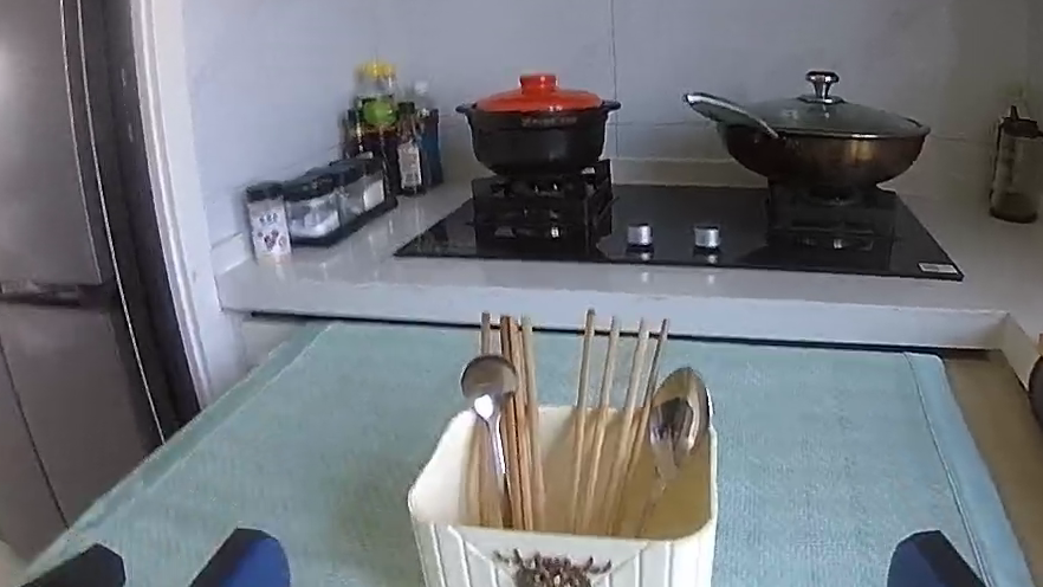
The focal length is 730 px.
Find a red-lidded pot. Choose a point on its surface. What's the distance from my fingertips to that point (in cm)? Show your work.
Where the fingertips would meet: pixel (591, 517), depth ~ 12.9 cm
Red-lidded pot: pixel (541, 126), depth ~ 100.3 cm
Ahead = object depth - fingertip depth = 100.3 - 12.9 = 87.4 cm
Right of the fingertips ~ -6.4 cm
Down from the fingertips ~ -30.6 cm
Distance = sqrt(ahead**2 + right**2 + down**2) = sqrt(87.4**2 + (-6.4)**2 + (-30.6)**2) = 92.8 cm
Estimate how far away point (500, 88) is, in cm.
132.4
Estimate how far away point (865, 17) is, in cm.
113.9
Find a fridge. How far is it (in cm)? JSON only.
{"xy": [54, 382], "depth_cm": 103.6}
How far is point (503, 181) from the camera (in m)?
1.09
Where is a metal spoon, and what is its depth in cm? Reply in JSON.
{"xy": [488, 382], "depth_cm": 44.2}
